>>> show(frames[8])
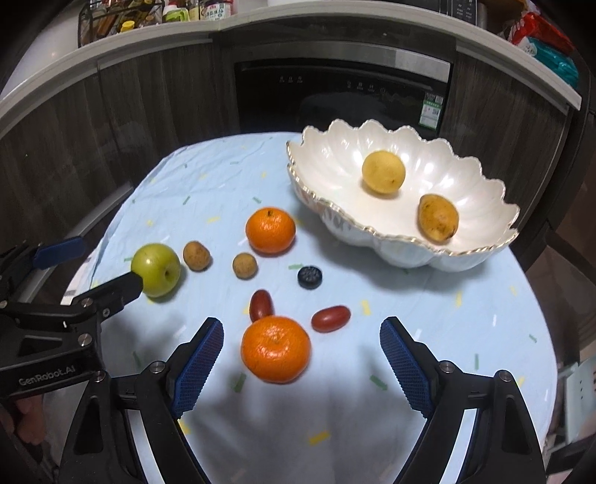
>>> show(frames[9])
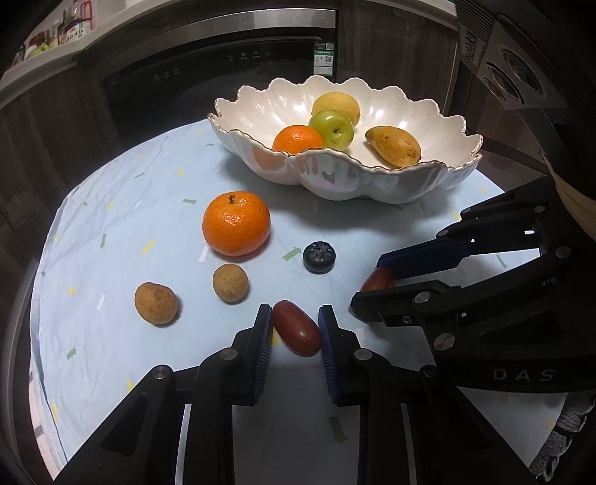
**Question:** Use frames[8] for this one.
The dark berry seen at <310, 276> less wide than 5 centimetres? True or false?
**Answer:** True.

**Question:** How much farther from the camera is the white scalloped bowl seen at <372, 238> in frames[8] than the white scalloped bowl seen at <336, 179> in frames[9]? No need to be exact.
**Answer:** 3 centimetres.

